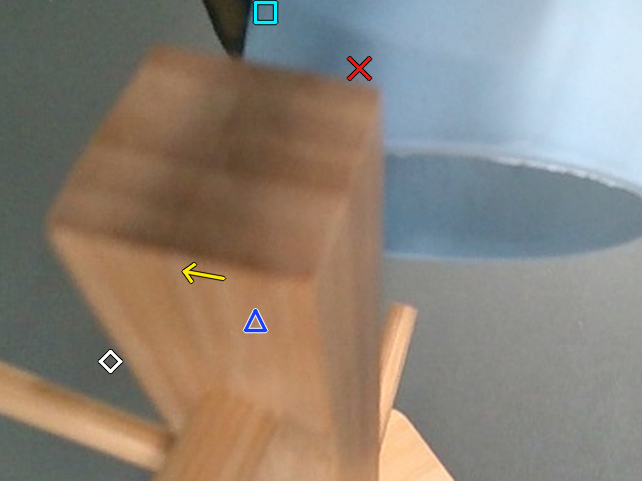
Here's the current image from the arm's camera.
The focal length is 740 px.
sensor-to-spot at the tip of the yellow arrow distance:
2.5 inches
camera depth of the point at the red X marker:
3.9 inches
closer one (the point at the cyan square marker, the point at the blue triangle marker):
the point at the blue triangle marker
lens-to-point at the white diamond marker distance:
17.4 inches
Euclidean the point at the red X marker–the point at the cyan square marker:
1.0 inches
